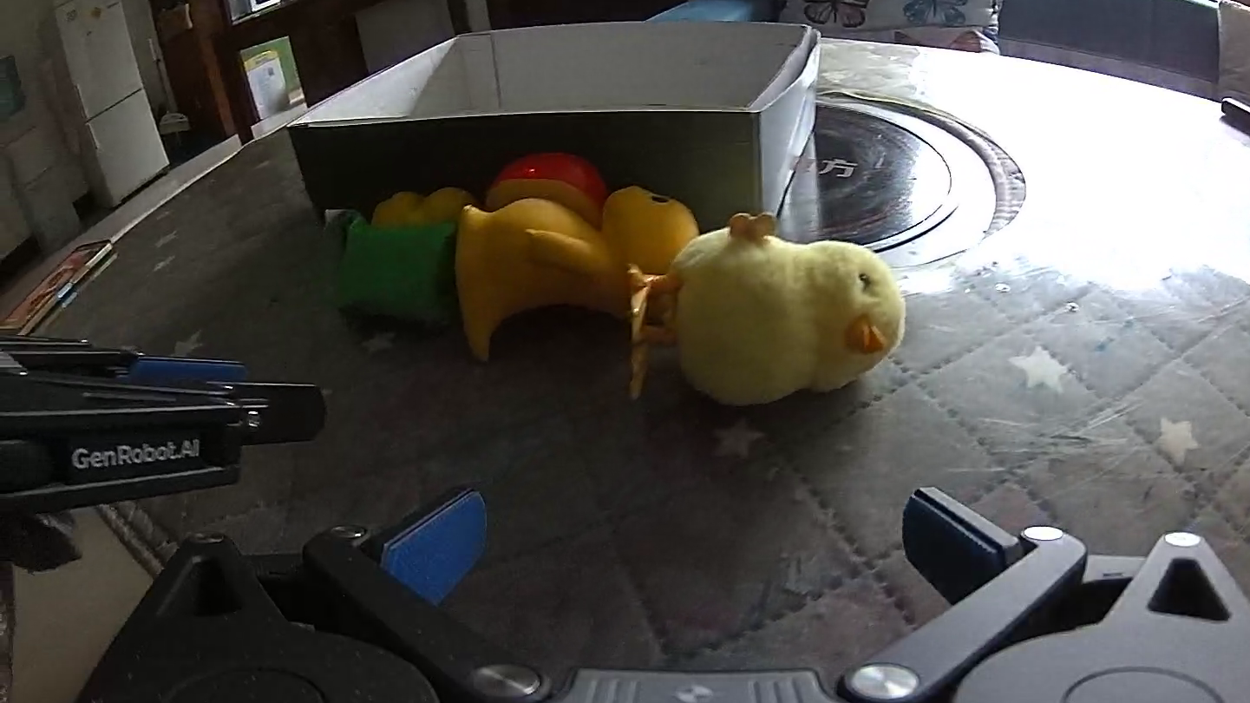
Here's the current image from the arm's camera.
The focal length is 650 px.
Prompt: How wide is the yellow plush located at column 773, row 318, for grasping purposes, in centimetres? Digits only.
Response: 7.1

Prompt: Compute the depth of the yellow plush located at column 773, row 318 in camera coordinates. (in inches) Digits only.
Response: 7.3

